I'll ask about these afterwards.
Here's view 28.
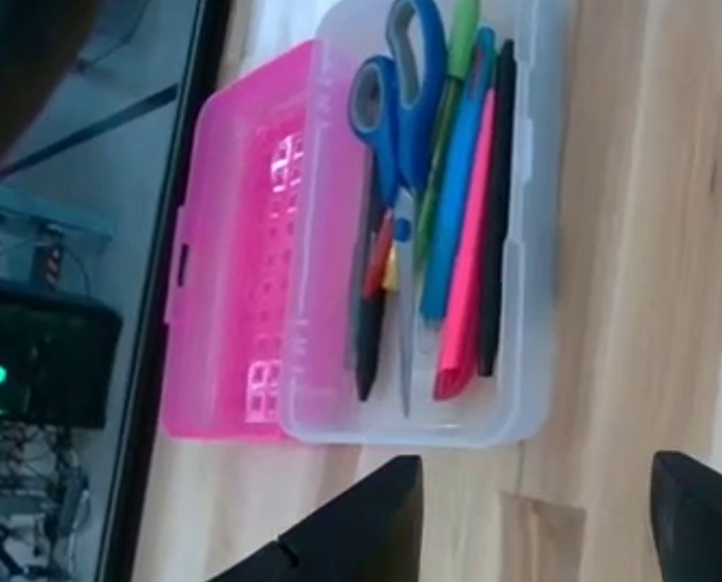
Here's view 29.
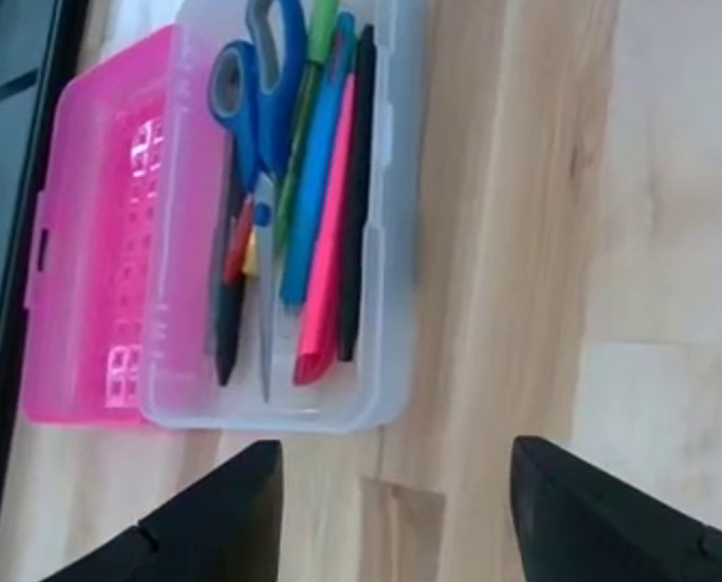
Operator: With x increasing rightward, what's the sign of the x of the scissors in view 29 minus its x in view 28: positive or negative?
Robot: Negative.
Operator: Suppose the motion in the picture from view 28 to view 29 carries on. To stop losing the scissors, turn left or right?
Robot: Left.
